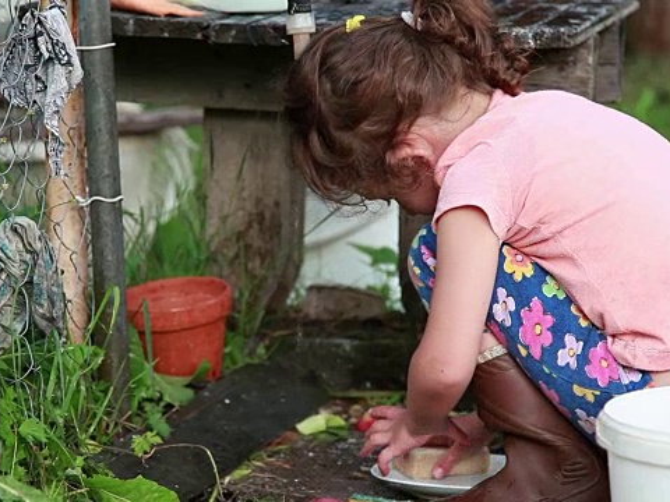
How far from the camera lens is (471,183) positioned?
97.3 inches

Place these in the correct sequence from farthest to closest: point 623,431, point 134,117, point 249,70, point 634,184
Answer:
point 134,117 → point 249,70 → point 634,184 → point 623,431

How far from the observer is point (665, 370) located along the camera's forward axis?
8.22ft

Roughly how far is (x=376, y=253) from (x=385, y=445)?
3.63 feet

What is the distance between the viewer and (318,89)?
2.57m

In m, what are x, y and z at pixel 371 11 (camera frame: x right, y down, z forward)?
(0.09, -0.57, 3.44)

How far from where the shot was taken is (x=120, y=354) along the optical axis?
3128 mm

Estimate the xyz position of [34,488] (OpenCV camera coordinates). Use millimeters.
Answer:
(-495, 392, 2378)

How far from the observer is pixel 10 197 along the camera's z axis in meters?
3.55

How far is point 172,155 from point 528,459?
2591 millimetres

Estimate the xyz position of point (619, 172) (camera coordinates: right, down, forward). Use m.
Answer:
(0.50, -0.14, 2.55)

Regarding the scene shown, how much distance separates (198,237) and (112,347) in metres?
0.84

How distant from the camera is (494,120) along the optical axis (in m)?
2.58

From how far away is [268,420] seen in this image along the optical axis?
3.38 m

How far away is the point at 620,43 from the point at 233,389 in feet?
4.38

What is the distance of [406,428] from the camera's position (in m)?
2.77

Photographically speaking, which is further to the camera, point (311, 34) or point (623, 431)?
point (311, 34)

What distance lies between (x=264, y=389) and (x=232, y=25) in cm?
88

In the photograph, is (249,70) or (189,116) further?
(189,116)

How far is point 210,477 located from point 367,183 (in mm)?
773

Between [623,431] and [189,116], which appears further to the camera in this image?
[189,116]

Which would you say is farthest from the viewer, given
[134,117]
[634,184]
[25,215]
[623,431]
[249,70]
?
[134,117]

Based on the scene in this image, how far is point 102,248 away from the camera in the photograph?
308 cm
